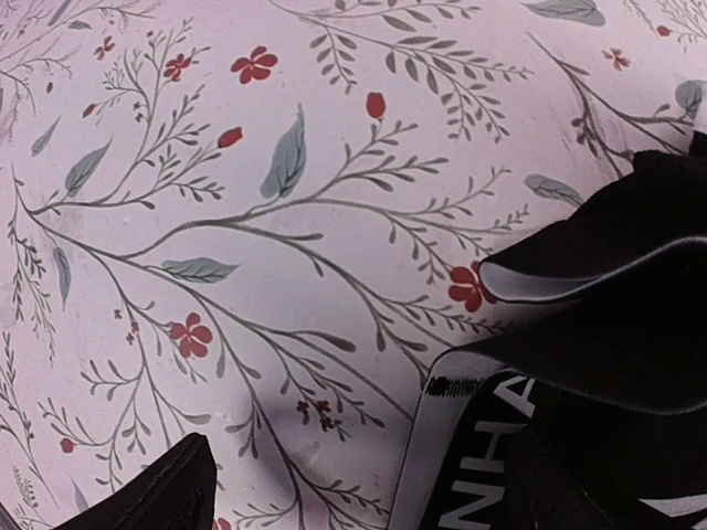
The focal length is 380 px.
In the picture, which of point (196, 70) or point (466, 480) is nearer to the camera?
point (466, 480)

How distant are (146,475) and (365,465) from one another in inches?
2.43

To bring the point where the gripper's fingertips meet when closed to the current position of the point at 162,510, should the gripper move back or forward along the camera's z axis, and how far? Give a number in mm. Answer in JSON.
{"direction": "back", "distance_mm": 31}

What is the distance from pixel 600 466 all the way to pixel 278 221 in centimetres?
12.2

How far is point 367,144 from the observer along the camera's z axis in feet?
0.36

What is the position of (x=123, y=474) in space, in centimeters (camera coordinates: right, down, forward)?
(-9.1, 8.3, 11.1)

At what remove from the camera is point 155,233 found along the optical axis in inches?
4.62

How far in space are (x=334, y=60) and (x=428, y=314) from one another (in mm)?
87

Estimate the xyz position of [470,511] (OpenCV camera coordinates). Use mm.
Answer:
(34, 74, 91)

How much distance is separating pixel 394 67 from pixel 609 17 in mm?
93

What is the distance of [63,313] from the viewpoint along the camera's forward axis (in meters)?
0.12

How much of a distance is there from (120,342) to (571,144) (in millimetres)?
167

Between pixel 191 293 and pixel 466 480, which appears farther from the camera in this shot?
pixel 191 293

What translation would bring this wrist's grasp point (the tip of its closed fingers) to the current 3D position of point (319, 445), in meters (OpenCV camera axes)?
(-0.012, 0.002, 0.010)

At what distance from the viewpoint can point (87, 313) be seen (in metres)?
0.12

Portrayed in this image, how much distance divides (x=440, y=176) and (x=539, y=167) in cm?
3.1

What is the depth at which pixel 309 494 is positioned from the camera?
102 millimetres

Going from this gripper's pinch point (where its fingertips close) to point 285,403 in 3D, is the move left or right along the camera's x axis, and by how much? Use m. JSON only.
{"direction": "left", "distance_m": 0.022}

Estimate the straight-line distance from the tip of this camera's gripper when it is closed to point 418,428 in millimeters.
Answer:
17

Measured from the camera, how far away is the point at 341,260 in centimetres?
10.7

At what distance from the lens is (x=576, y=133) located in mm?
101

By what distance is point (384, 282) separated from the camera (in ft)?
0.34

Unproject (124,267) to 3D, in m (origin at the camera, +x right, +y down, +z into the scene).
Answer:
(-0.083, 0.002, 0.118)

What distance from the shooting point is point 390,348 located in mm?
103
